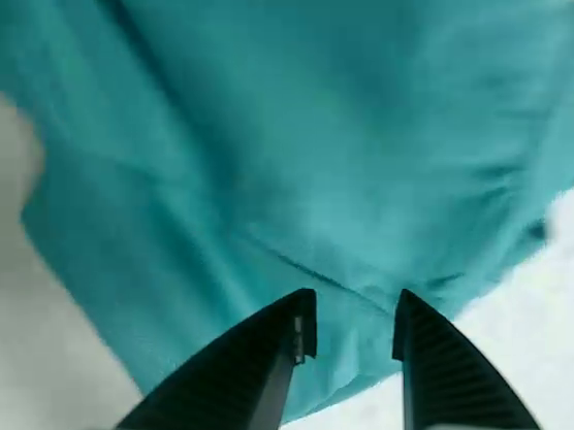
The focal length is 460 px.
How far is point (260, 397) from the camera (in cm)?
9.1
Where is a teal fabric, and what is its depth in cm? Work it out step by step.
Location: (311, 146)
Edges: (26, 206), (548, 206)
Apparent size = 548 - 26 = 522 px
Actual size ≈ 17.6 cm
Depth = focal length × actual size / apparent size = 460 × 17.6 / 522 = 15.5 cm
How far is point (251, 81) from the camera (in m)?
0.147
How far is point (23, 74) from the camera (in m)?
0.144
